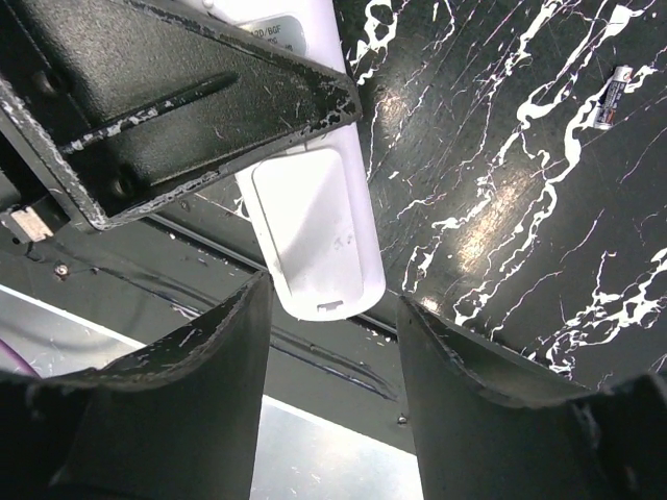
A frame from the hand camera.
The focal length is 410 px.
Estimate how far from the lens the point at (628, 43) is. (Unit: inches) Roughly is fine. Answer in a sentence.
It's about 11in away.
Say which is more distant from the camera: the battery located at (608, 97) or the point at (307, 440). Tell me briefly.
The point at (307, 440), I'd say.
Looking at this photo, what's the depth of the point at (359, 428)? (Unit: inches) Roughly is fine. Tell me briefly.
About 17in.
